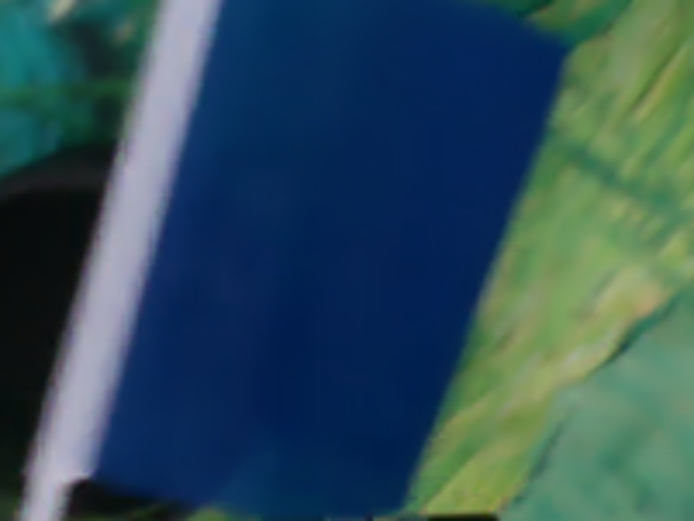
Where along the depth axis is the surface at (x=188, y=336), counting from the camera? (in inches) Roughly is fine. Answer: It's about 14 in away.
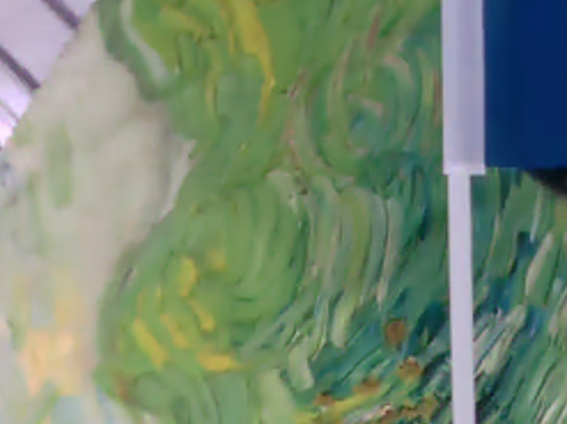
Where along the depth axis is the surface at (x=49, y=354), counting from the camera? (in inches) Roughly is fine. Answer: It's about 22 in away.
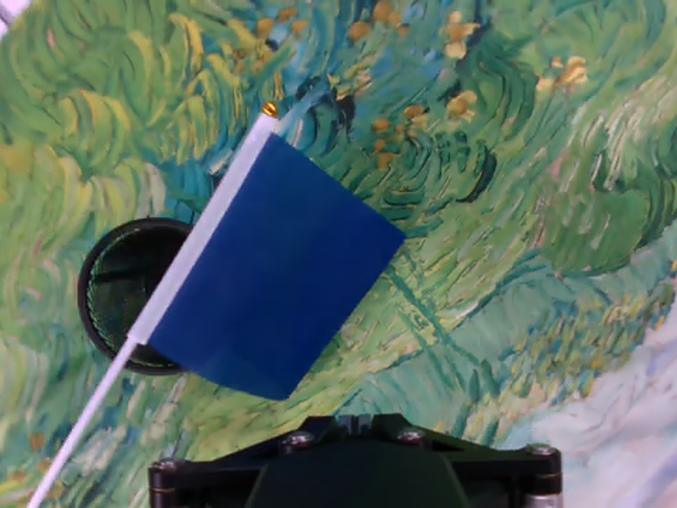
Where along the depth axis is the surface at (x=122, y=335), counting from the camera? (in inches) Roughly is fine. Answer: It's about 15 in away.
